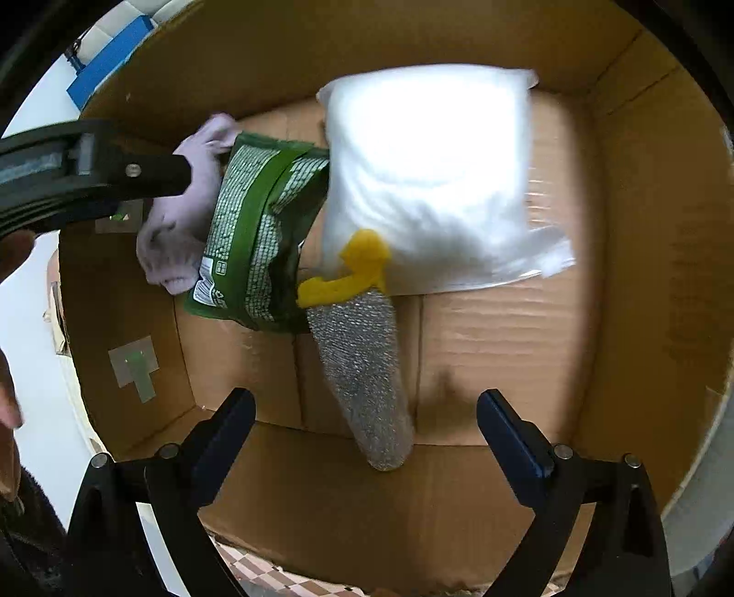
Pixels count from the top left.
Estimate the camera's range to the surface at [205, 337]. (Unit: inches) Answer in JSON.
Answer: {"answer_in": 6.9}
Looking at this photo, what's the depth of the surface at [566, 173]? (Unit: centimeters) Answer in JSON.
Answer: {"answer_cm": 10.3}
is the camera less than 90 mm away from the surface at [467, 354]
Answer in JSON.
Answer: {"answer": false}
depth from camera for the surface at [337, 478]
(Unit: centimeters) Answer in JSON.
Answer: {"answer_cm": 14.2}
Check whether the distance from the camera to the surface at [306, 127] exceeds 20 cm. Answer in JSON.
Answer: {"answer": false}
